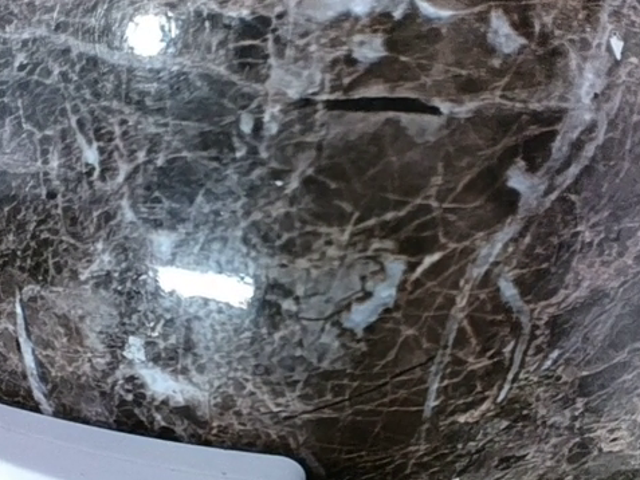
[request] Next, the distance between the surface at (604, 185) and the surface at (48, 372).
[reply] 0.120 metres
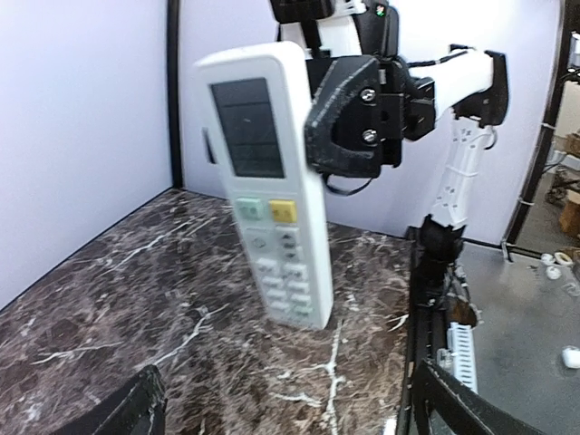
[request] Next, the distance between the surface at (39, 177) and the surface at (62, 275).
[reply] 0.212 metres
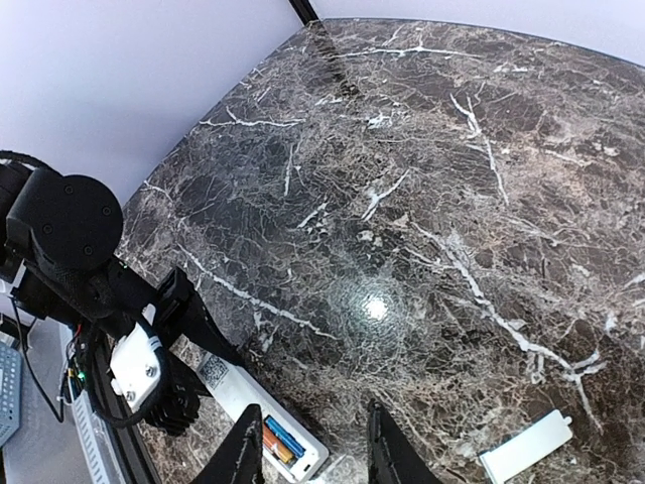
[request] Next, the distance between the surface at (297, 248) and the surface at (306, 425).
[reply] 0.172 metres
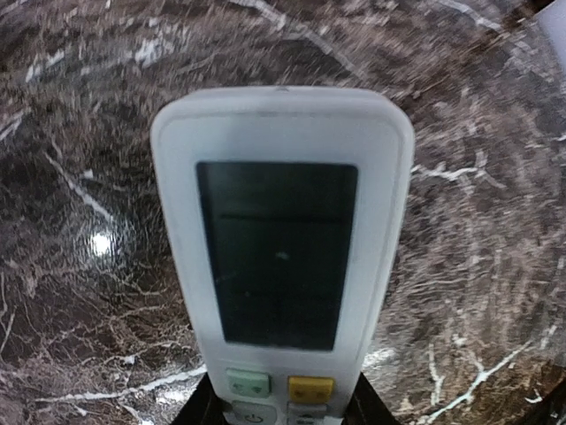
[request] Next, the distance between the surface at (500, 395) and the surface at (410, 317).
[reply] 0.194 metres
